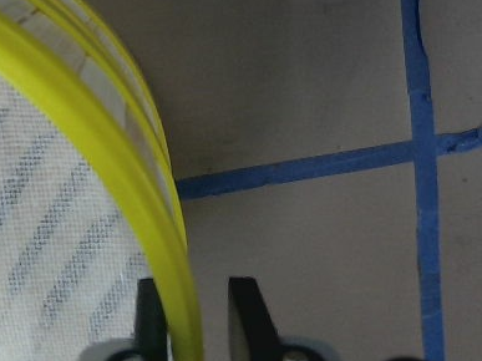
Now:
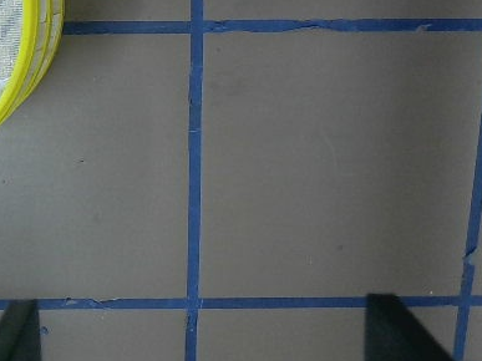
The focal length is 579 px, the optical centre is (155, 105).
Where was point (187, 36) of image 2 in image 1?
[408, 167]
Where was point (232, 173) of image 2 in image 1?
out of view
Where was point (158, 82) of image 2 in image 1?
[364, 250]
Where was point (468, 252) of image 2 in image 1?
out of view
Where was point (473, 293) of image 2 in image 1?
out of view
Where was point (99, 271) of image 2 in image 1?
out of view
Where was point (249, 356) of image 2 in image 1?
out of view
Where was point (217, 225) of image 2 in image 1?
out of view
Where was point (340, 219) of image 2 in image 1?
out of view
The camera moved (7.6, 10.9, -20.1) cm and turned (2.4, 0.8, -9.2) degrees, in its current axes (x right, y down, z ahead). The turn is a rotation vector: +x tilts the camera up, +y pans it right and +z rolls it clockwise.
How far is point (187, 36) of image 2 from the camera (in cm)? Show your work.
Same point in image 1: (408, 167)
Lens distortion: small
With the camera's turn undone = (408, 167) rotated by (-2.4, -0.8, 9.2) degrees = (385, 230)
Disparity in x = 385 - 187 = 198 px
Pixels from centre = 385 - 155 = 230 px
Depth = (focal length * move right - pixels from centre * move ahead) / disparity = (579 * 7.6 - 230 * (-20.1)) / 198 = (4400.4 - (-4623)) / 198 = 9023.4 / 198 = 45.6 cm
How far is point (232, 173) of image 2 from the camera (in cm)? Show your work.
Same point in image 1: out of view, so can't triangulate
Estimated depth: about 47.8 cm
